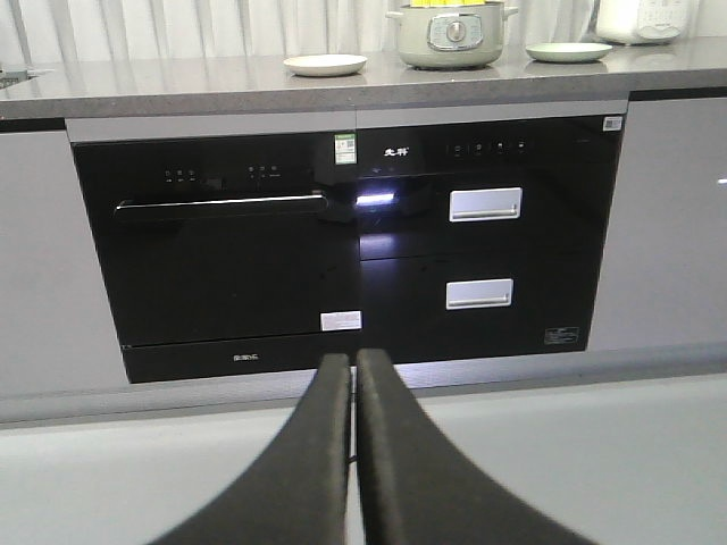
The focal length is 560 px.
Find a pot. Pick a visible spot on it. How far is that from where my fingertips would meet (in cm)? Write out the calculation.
Where the fingertips would meet: at (351, 389), depth ≈ 12.0 cm
Pot: at (452, 36), depth ≈ 120.4 cm
Ahead = object depth − fingertip depth = 120.4 − 12.0 = 108.4 cm
Right of the fingertips ≈ 21.9 cm
Down from the fingertips ≈ -48.7 cm
Total distance = √(ahead² + right² + down²) = √(108.4² + 21.9² + (-48.7)²) = 120.8 cm
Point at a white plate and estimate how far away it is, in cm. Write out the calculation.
Location: (344, 67)
Edges: (285, 65), (362, 65)
Size in pixels = 362 − 285 = 77 px
Actual size ≈ 17.3 cm
Distance = focal length × actual size ÷ size in pixels = 560 × 17.3 ÷ 77 = 125.8 cm
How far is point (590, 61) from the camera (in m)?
1.299
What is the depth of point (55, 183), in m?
1.165
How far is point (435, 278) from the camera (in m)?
1.349
